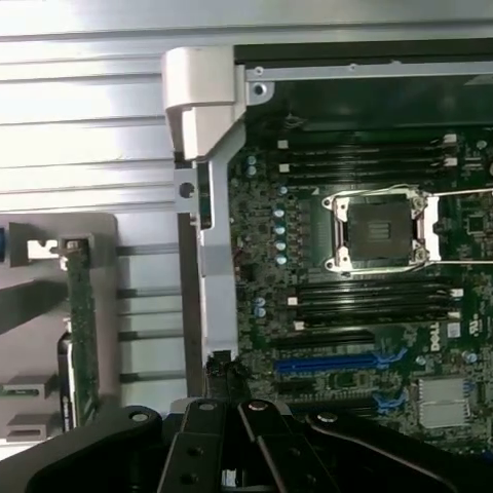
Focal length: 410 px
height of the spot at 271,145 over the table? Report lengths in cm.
2.0 cm
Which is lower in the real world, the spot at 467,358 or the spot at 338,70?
the spot at 467,358
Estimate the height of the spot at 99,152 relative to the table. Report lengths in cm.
0.0 cm
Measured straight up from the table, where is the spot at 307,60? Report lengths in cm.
16.5 cm
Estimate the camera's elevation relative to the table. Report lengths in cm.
37.8 cm
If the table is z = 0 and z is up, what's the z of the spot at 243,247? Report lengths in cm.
1.7 cm
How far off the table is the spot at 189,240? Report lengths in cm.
1.7 cm
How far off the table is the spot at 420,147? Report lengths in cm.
1.8 cm
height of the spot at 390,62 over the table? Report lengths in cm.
16.4 cm
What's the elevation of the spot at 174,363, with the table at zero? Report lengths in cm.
0.0 cm
